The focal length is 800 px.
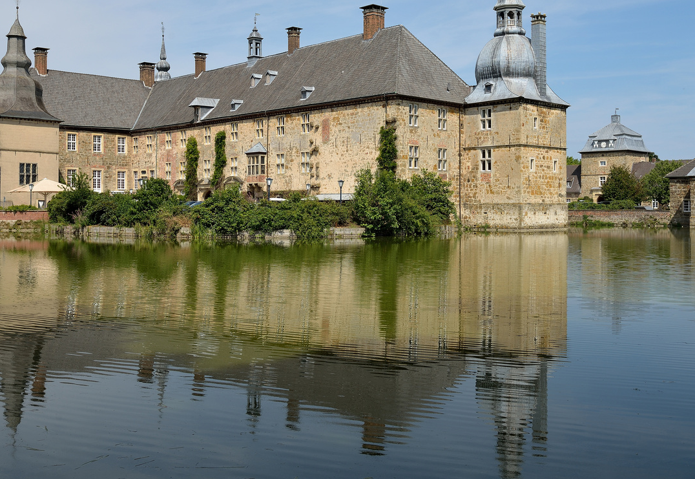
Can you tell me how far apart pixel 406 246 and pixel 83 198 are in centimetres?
1897

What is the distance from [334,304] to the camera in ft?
45.3

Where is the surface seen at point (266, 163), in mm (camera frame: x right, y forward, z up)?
(-4992, 49215, 4660)

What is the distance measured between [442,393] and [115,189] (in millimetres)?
54200

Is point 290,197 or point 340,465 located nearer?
point 340,465

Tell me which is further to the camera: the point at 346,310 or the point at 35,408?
the point at 346,310

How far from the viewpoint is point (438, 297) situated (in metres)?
14.8

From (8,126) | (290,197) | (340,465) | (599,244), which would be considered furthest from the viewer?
(8,126)

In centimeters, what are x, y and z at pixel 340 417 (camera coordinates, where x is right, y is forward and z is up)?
(-6, 722, -158)

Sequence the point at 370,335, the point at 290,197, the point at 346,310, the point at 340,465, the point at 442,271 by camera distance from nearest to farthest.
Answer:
the point at 340,465
the point at 370,335
the point at 346,310
the point at 442,271
the point at 290,197

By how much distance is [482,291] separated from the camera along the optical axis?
51.0 feet

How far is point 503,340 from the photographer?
10453 millimetres

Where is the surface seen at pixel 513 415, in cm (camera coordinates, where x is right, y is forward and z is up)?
(148, 725, -157)

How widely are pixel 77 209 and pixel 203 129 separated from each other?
14483 mm

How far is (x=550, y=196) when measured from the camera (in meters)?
44.5

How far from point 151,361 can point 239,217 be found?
25923mm

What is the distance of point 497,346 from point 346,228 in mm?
26077

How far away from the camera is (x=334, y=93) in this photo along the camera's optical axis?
4500cm

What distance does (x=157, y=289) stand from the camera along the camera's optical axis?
16.2 metres

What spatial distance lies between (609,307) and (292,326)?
5470mm

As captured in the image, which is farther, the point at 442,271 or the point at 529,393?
the point at 442,271

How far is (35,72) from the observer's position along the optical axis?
57.4 m

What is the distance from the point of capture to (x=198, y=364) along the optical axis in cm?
926
